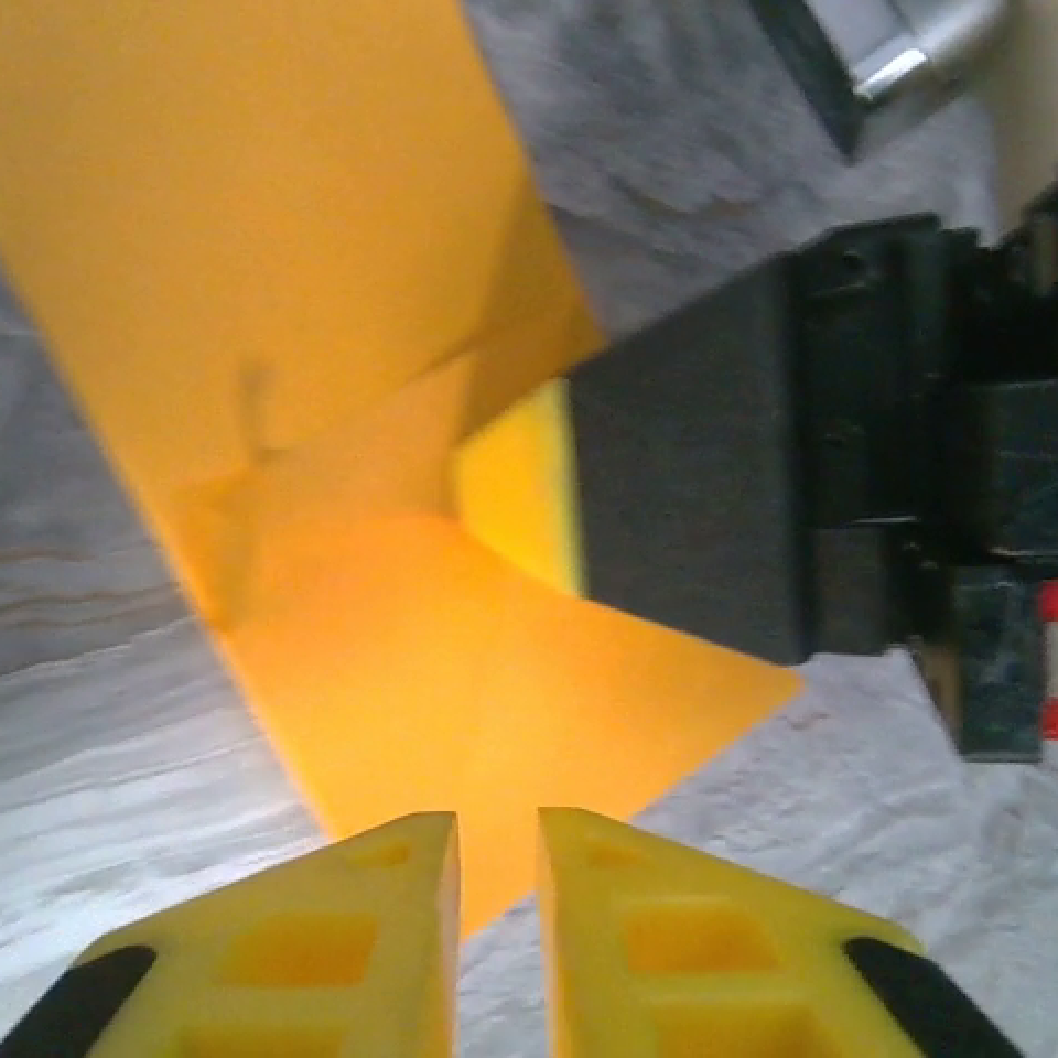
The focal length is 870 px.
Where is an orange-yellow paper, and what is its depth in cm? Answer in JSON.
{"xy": [261, 214], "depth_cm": 15.2}
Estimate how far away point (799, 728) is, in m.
0.212
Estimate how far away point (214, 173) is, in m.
0.149
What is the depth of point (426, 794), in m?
0.168
